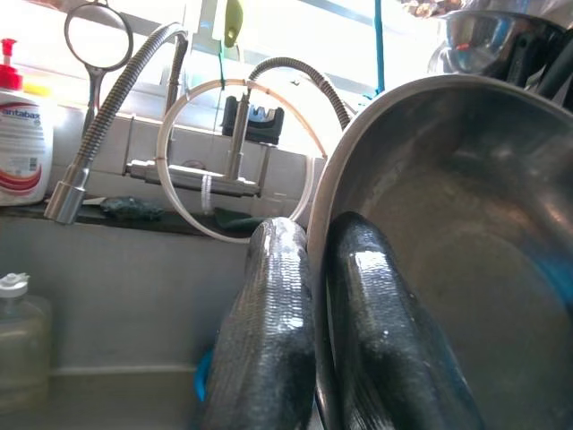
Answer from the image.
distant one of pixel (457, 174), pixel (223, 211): pixel (223, 211)
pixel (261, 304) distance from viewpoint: 6 centimeters
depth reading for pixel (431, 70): 54 centimeters
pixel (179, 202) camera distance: 47 centimeters
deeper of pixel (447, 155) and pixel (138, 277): pixel (138, 277)
